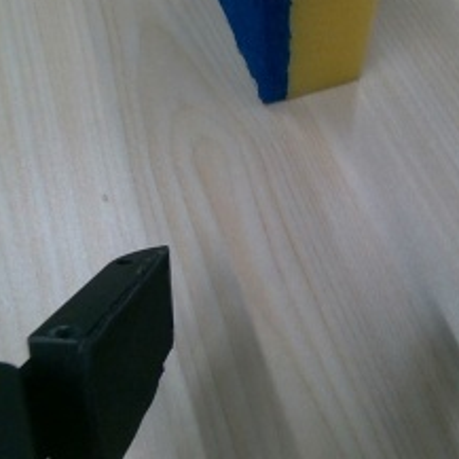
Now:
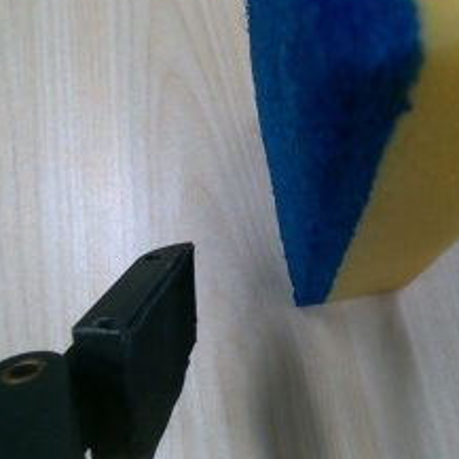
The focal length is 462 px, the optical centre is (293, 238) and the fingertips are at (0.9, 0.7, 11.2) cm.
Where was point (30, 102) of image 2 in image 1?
out of view
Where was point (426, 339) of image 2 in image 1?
[398, 134]
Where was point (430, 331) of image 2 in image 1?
[399, 126]
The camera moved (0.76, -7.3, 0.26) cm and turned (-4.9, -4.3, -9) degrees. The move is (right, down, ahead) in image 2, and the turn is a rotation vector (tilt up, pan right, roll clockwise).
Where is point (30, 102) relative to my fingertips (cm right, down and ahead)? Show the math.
In image 1: out of view, so can't triangulate
Depth ~ 15.8 cm
Right of the camera = (x - centre x) * depth / focal length = (30 - 293) * 15.8 / 462 = -9.0 cm
Down from the camera = (y - centre y) * depth / focal length = (102 - 238) * 15.8 / 462 = -4.7 cm
From the fingertips = (right, down, depth) - fingertips = (-9.0, -4.7, 15.8) - (0.9, 0.7, 11.2) = (-9.9, -5.4, 4.6) cm
Between the fingers? no
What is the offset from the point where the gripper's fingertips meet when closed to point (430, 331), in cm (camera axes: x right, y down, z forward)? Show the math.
In image 1: (399, 126)
Lens distortion: small
Without the rotation = (399, 126) rotated by (4.9, 4.3, 9) degrees = (459, 102)
Disparity in y = 102 - 331 = -229 px
Pixels from centre = 102 - 238 = -136 px
Depth = (focal length * move down - pixels from centre * move ahead) / disparity = (462 * (-7.3) - (-136) * 0.26) / (-229) = (-3372.6 - (-35.36)) / (-229) = -3337.24 / (-229) = 14.6 cm
Right of the camera = (x - centre x) * depth / focal length = (430 - 293) * 14.6 / 462 = 4.3 cm
Down from the camera = (y - centre y) * depth / focal length = (331 - 238) * 14.6 / 462 = 2.9 cm
From the fingertips = (right, down, depth) - fingertips = (4.3, 2.9, 14.6) - (0.9, 0.7, 11.2) = (3.4, 2.2, 3.4) cm
Between the fingers? no
